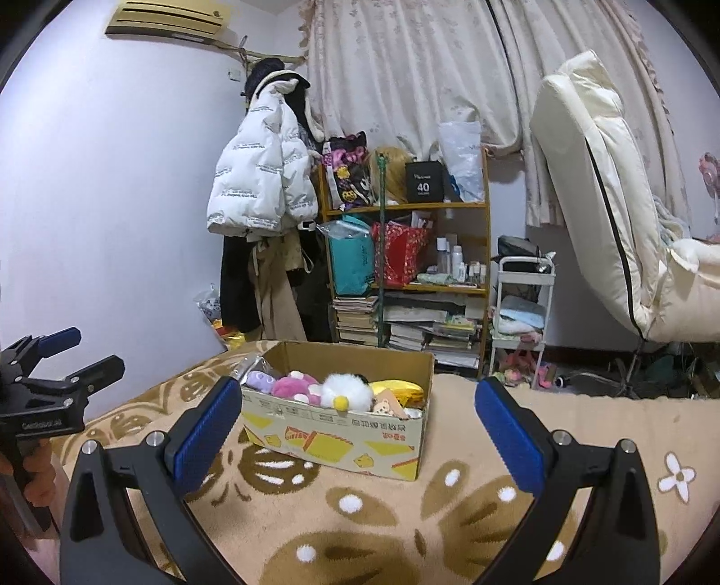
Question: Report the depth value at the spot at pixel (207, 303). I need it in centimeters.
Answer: 119.9

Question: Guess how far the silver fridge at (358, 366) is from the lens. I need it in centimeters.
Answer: Not in this picture

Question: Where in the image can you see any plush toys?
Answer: (346, 389)

